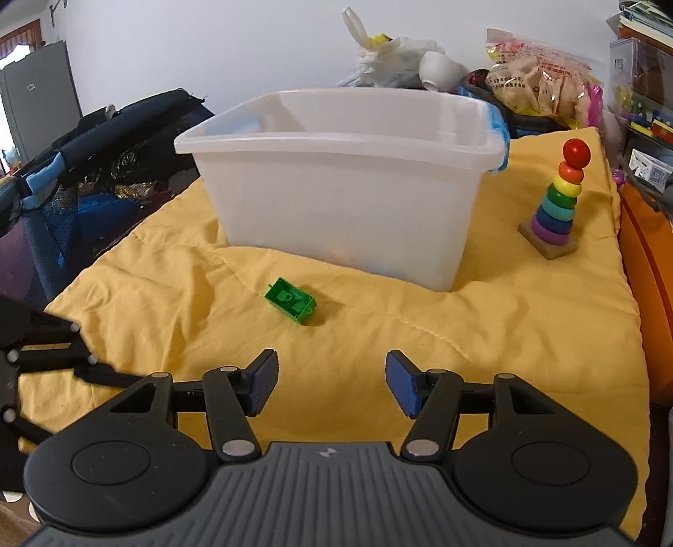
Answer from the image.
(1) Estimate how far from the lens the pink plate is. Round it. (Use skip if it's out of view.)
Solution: skip
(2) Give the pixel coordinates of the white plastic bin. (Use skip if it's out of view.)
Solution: (345, 185)
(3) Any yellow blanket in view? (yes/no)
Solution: yes
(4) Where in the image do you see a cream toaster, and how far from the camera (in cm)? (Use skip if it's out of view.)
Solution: skip
